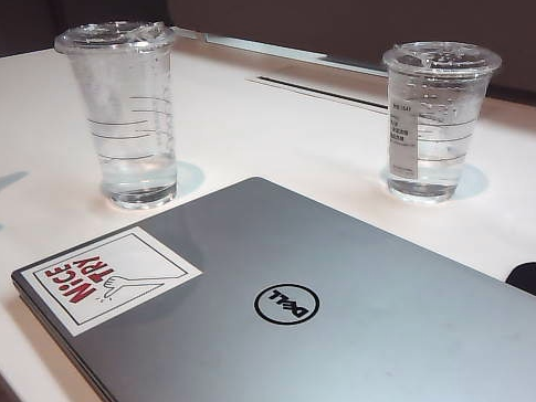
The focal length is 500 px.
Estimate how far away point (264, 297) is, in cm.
31.1
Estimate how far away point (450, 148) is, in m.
0.427
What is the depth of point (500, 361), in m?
0.260
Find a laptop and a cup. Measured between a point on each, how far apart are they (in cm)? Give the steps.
Laptop: at (392, 382), depth ≈ 25.1 cm
Cup: at (440, 78), depth ≈ 38.9 cm
Difference in the image plane ≈ 21.1 cm
Depth difference = 38.9 - 25.1 = 13.8 cm
Total distance = sqrt(difference in the image plane^2 + depth difference^2) = sqrt(21.1^2 + 13.8^2) = 25.2 cm
